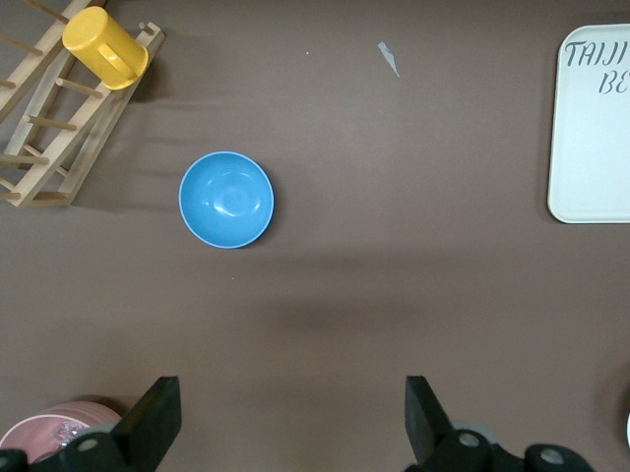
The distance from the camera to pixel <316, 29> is 53.5 centimeters.
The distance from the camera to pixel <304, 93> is 55.0 centimeters.
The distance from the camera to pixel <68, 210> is 60.1 centimeters.
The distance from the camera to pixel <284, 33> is 53.9 centimeters.
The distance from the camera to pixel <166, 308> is 61.3 centimeters.
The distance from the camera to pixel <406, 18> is 52.5 centimeters.
